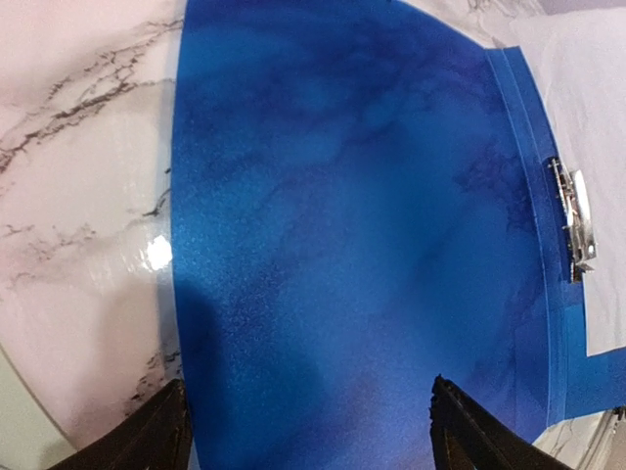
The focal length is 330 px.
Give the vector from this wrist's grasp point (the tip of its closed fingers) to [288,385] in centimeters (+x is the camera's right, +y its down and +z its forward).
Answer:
(-0.8, 0.3, 1.9)

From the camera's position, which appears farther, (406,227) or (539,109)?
(539,109)

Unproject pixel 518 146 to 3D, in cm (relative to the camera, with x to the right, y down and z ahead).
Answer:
(16.2, -6.5, 21.9)

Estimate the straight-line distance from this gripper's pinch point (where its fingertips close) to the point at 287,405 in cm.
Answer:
2.2

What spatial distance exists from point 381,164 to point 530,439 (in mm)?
221

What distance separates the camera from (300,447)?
108mm

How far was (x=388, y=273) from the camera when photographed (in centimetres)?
13.9

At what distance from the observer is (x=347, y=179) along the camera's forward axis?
0.139 metres

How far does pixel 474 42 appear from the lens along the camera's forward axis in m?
0.229

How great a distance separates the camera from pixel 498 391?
0.524 feet

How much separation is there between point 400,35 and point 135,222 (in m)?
0.184

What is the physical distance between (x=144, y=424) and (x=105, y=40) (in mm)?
138

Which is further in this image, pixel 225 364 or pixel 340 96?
pixel 340 96

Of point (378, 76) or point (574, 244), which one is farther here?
point (574, 244)

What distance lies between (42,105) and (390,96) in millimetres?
161

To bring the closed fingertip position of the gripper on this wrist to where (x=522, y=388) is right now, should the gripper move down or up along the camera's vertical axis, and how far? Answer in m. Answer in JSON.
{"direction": "down", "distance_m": 0.051}

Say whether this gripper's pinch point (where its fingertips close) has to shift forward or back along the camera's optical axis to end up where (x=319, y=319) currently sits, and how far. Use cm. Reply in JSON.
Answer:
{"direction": "forward", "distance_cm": 2.9}

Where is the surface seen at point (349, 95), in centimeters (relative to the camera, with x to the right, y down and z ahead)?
(1.9, -6.4, 15.0)

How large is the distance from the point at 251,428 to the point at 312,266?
64 millimetres

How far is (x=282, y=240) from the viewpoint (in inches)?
4.79

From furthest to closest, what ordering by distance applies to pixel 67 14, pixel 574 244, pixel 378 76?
pixel 574 244 > pixel 378 76 > pixel 67 14

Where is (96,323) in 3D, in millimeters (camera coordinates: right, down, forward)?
(-68, 30, 88)

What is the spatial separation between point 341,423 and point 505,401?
0.391 feet

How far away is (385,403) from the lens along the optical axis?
12.6 cm

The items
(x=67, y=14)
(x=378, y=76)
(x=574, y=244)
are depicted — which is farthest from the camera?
(x=574, y=244)

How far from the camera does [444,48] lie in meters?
0.202

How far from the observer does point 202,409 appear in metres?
0.097
